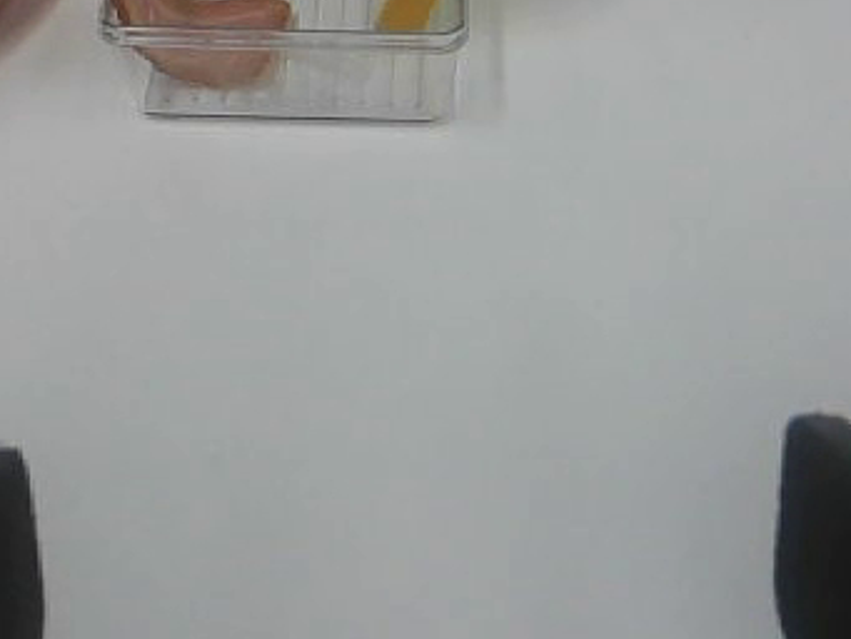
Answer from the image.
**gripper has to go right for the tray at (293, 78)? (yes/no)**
no

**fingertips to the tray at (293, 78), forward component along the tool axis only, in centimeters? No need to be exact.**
35 cm

